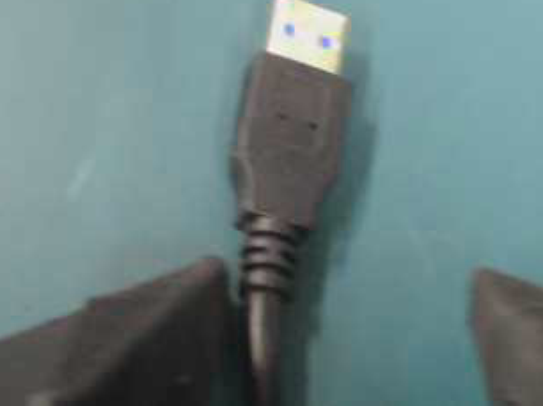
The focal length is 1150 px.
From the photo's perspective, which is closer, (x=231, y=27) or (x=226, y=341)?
(x=226, y=341)

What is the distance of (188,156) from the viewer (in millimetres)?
169

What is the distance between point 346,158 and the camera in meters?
0.173

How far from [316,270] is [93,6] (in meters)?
0.054

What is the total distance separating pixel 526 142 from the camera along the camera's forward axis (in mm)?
176

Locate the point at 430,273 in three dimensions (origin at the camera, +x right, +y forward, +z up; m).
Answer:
(0.023, 0.166, -0.010)

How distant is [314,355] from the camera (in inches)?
6.27

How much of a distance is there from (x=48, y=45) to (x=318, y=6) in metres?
0.042

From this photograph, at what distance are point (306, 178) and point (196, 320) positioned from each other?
0.037 meters

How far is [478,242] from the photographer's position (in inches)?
6.64

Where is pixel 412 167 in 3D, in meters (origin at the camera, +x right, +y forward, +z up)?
(0.021, 0.173, 0.005)

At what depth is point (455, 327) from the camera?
0.163m

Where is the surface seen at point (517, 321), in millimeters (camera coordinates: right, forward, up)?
(26, 119, -12)

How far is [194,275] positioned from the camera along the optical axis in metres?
0.143

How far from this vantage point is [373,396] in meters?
0.158

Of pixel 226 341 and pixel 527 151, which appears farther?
pixel 527 151

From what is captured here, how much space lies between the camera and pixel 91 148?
0.168 meters

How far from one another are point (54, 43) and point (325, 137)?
4.4 cm

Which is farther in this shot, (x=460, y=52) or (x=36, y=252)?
(x=460, y=52)

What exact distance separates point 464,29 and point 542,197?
0.031m

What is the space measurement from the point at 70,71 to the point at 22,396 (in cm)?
8.2
